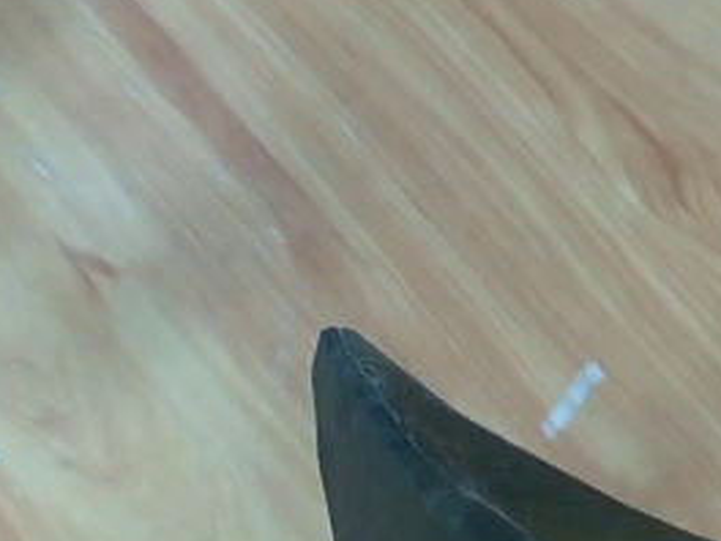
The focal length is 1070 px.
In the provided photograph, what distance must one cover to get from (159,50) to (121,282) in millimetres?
80

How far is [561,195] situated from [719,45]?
69 millimetres

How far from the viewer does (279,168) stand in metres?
0.350

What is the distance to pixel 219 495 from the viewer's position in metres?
0.341

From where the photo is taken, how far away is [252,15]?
35.4 cm

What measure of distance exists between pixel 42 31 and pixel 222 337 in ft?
0.402

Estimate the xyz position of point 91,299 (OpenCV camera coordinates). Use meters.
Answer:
(-0.089, 0.010, 0.345)

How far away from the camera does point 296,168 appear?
35.0cm

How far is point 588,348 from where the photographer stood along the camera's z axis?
13.71 inches

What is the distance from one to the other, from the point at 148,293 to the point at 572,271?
0.440ft

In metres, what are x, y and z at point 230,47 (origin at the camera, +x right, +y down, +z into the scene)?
(-0.044, -0.075, 0.353)

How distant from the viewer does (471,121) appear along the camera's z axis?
35.3cm

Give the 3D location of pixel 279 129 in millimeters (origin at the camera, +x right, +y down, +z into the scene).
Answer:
(-27, -47, 351)

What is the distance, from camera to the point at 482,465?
10.0 centimetres

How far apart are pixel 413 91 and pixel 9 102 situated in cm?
13.6

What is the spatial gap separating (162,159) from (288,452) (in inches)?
4.08

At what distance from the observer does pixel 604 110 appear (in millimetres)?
354

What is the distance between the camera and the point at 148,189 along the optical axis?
1.143 feet
